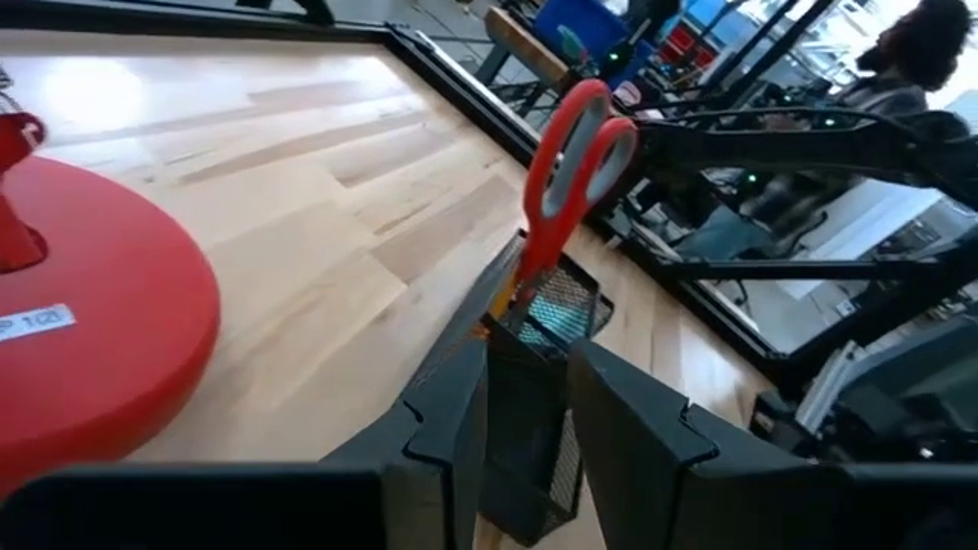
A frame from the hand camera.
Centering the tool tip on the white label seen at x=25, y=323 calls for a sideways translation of 0.17 meters left.
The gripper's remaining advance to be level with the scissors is 0.15 meters.
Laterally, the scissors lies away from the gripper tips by 0.04 meters right.
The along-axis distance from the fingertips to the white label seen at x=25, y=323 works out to 0.06 meters.
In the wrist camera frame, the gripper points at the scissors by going up.
